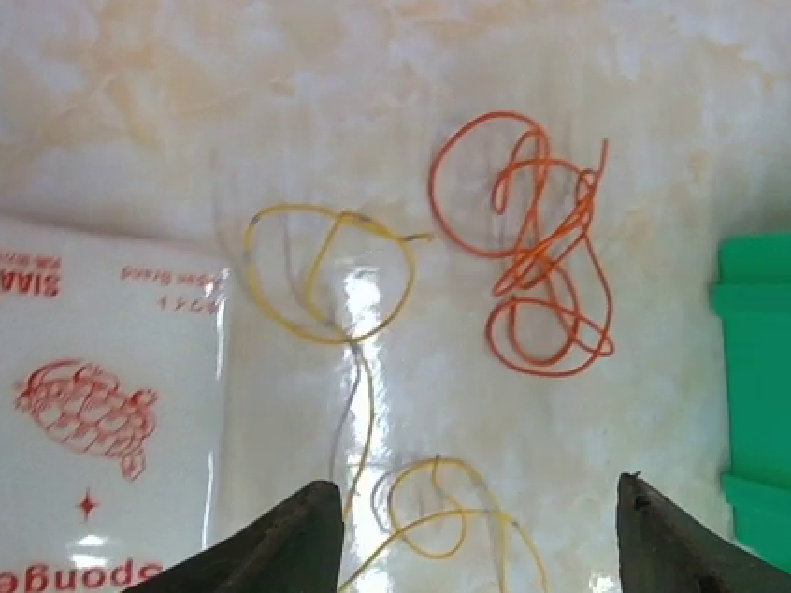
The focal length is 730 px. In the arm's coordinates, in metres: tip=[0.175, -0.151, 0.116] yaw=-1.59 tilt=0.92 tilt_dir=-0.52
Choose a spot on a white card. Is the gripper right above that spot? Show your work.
White card: pixel (70, 393)
Where the gripper would land: (305, 436)
Error right in the image ~ -0.068 m
Error up in the image ~ 0.020 m
Image right, in the arm's axes = (cos(yaw), sin(yaw)) = (cos(-1.59), sin(-1.59)) = (-0.019, -1.000)
Image up, in the arm's axes = (-sin(yaw), cos(yaw)) = (1.000, -0.019)
Move = error right * image right + error up * image up = -0.068 * (-0.019, -1.000) + 0.020 * (1.000, -0.019) = (0.021, 0.068) m
New position = tip + move = (0.175, -0.151) + (0.021, 0.068) = (0.196, -0.083) m
Length of the move = sqrt(0.021**2 + 0.068**2) = 0.071 m
Lined up (within 0.02 m)? 0.071 >= 0.02, so no
